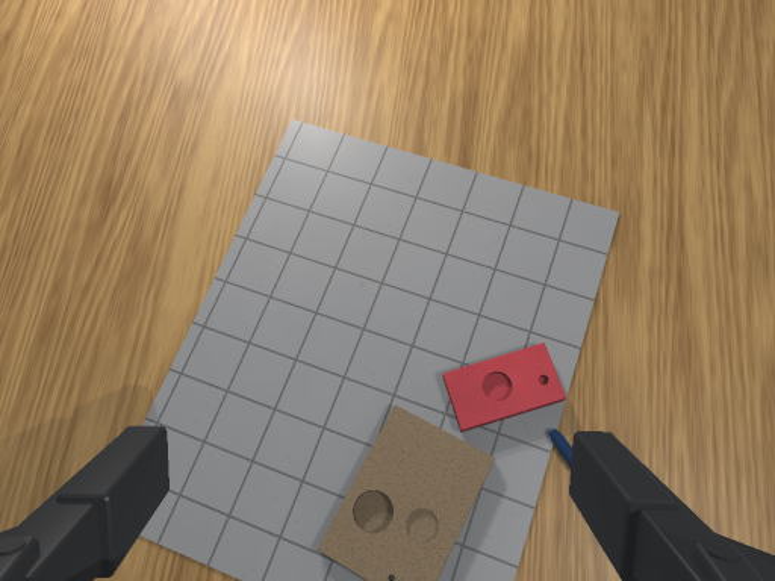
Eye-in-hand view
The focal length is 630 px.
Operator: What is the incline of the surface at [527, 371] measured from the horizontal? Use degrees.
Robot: 0
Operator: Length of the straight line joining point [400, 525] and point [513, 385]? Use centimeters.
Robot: 13.3
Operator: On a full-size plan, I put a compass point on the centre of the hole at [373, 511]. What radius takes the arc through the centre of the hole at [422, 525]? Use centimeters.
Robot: 3.7
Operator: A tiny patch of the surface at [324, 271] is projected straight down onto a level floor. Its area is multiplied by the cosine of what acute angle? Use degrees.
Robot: 0
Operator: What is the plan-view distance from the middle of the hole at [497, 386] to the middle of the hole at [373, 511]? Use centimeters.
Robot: 13.0
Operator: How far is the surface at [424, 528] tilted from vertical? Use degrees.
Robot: 90
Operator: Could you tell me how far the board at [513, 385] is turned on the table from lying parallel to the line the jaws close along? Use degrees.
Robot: 17
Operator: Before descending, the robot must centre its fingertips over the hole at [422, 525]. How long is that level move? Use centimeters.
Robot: 1.7
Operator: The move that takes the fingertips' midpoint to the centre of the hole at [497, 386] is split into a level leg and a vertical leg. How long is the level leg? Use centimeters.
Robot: 10.4
